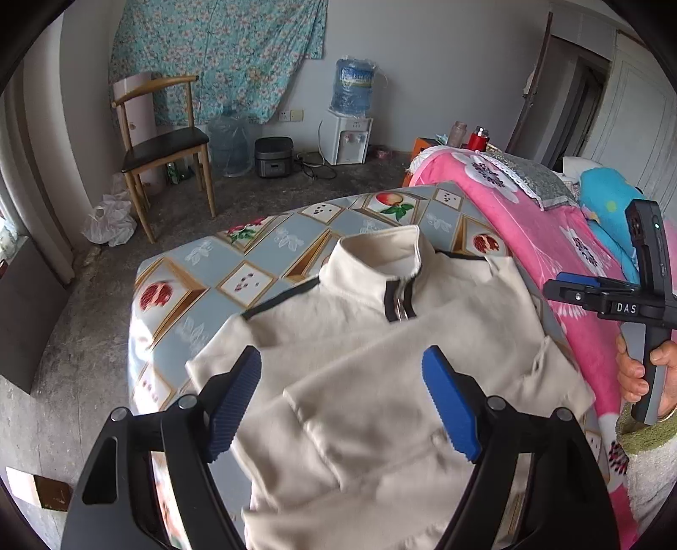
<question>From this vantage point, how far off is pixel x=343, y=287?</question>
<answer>0.34 m</answer>
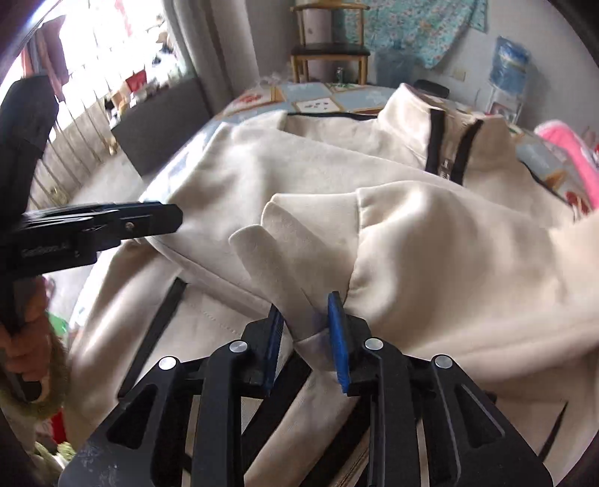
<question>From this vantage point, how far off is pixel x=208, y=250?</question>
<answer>0.15 m</answer>
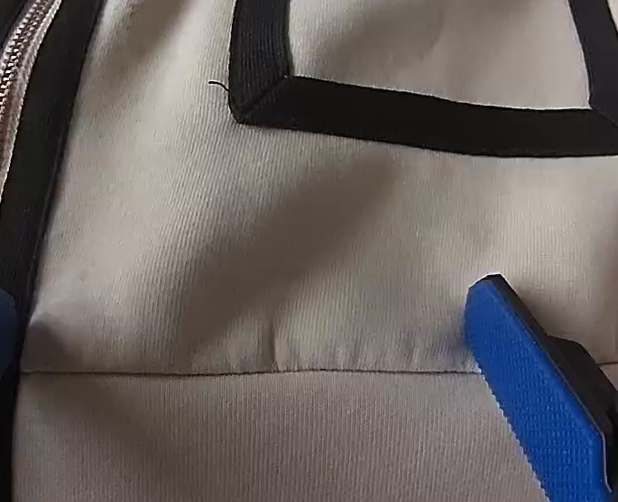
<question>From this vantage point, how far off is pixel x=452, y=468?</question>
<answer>0.11 m</answer>
